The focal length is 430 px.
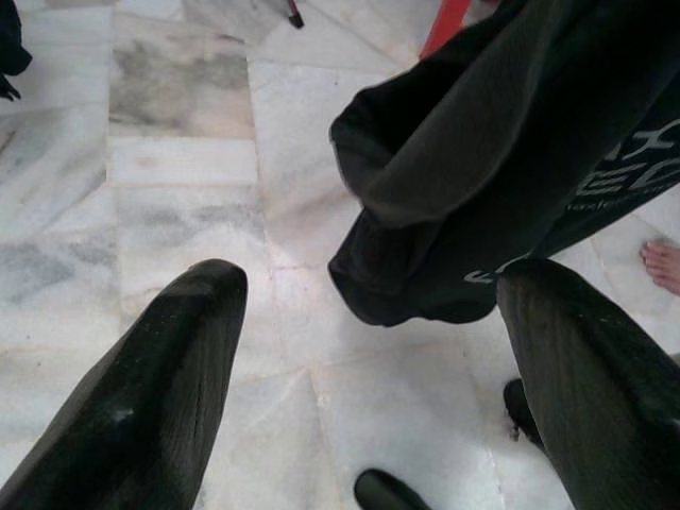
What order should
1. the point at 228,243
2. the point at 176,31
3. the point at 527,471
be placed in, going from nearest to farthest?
the point at 527,471
the point at 228,243
the point at 176,31

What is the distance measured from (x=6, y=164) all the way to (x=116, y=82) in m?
0.275

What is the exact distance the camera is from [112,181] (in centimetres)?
84.1

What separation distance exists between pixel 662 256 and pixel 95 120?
1177 mm

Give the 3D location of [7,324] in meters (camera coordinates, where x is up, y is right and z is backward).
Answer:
(-0.121, -0.573, -0.730)

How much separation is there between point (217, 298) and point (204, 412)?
2.0 centimetres

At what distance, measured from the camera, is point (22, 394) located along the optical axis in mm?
690

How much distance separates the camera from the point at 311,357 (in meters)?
0.736

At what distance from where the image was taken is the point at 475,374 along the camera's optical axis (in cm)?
72.1

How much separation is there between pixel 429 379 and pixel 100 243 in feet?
2.107

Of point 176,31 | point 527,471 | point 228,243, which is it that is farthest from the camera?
point 176,31

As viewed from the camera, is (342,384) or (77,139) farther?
(77,139)

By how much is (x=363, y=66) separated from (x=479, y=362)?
2.240 feet

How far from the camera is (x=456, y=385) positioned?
0.714 m

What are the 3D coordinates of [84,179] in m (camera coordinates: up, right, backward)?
(0.147, -0.510, -0.842)

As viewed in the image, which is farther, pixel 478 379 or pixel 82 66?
pixel 82 66

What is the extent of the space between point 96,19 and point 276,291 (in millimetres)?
798

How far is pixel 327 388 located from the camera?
0.722 meters

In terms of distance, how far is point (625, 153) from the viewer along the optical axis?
0.245 meters

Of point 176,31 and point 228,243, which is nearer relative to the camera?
point 228,243

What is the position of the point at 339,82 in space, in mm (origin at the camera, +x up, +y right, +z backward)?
(381, -8, -952)

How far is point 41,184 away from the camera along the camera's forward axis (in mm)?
836

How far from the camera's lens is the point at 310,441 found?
0.692 m
